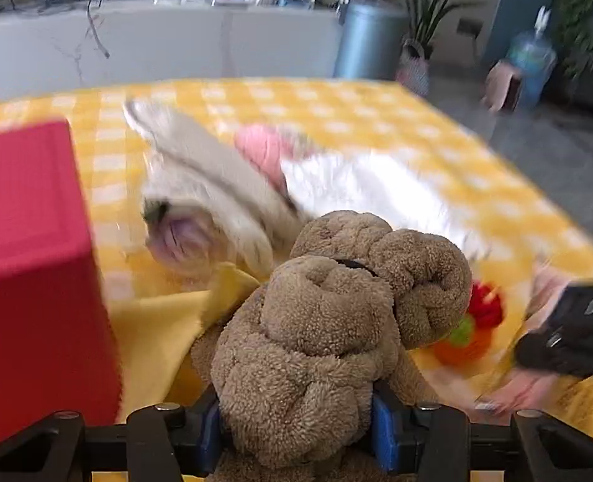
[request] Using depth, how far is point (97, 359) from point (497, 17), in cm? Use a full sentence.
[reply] The distance separating point (97, 359) and point (497, 17) is roughly 259.0 cm.
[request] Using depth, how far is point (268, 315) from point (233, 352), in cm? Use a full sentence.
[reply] The distance separating point (268, 315) and point (233, 352) is roughly 1.5 cm.
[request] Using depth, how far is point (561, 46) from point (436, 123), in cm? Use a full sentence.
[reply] The distance separating point (561, 46) and point (436, 123) is roughly 233.0 cm.
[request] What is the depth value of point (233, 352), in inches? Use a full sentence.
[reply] The estimated depth of point (233, 352) from the camera is 5.0 in.
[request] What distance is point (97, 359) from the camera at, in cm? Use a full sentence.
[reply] In this image, the depth of point (97, 359) is roughly 16.1 cm.
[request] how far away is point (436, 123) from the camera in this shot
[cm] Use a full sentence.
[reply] The range from the camera to point (436, 123) is 56.9 cm.
